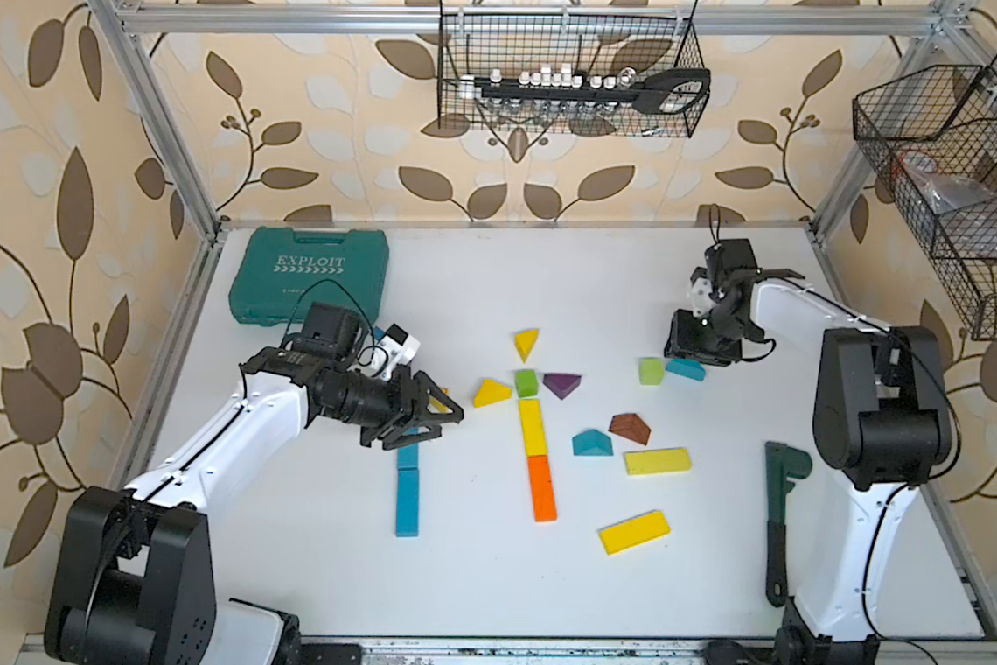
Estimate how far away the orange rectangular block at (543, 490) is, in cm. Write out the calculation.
Opposite edges: (537, 456), (549, 525)
True span ≈ 9.5 cm
Span in the image = √((549 − 537)² + (525 − 456)²) = 70 px
Focal length ≈ 640 px
Depth = focal length × true span / span in the image = 640 × 9.5 / 70 = 86.9 cm
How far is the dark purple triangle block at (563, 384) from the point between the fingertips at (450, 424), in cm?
24.6
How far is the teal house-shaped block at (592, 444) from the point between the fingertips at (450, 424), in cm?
24.0
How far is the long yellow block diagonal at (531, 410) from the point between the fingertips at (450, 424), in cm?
21.5
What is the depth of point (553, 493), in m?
0.90
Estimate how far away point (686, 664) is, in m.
0.77
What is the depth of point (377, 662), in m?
0.77
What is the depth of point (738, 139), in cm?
111.6
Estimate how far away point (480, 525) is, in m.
0.88
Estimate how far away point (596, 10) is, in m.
0.93
